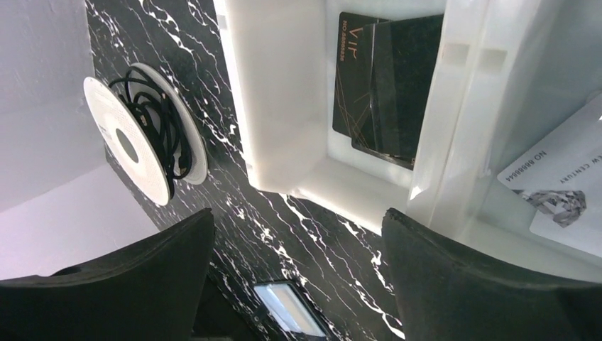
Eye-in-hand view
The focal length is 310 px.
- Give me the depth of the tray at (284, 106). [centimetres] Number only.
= 20
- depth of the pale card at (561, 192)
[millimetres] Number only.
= 157
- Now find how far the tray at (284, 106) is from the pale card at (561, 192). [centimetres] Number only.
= 16
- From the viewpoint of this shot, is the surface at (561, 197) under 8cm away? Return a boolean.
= False
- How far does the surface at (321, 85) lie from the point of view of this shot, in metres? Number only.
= 0.22
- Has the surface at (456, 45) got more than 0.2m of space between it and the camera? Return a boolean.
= False
